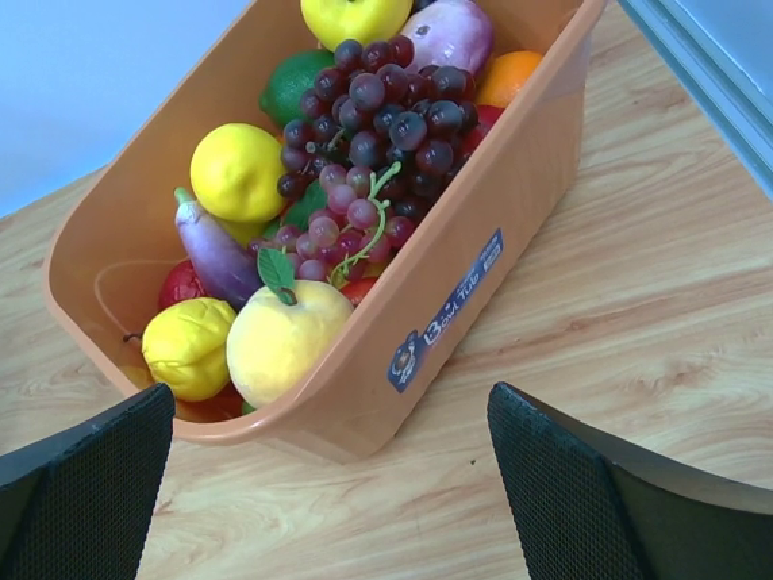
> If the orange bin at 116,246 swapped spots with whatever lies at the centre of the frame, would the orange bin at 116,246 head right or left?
right
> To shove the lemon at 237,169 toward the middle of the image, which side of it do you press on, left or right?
left
